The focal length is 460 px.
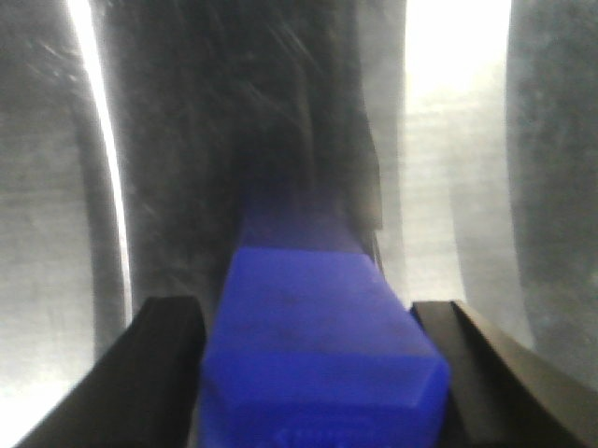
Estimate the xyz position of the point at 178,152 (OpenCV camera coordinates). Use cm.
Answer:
(-3.6, -1.7, 13.7)

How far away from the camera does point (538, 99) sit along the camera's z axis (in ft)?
0.487

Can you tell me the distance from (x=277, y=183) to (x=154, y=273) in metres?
0.047

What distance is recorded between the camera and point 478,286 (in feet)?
0.519

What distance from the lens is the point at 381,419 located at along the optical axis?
0.072 m

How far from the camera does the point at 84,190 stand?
5.32 inches

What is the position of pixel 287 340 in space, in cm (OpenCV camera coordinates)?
(-0.2, 2.3, 8.0)

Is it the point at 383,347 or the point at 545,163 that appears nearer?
the point at 383,347

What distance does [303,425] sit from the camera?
0.236 feet

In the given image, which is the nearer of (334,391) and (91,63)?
(334,391)

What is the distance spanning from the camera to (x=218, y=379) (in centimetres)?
7.4

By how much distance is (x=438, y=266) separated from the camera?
153 mm

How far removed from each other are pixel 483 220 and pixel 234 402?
0.111 meters

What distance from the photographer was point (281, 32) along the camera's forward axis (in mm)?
134

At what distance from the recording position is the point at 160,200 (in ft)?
0.454

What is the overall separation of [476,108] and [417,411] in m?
0.103

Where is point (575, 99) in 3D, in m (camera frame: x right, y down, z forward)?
(0.089, -0.036, 0.153)

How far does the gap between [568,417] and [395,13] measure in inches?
4.41

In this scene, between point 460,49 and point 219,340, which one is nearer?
point 219,340

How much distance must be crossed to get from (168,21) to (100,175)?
4.8 cm

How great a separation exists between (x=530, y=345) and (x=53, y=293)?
16.5 centimetres
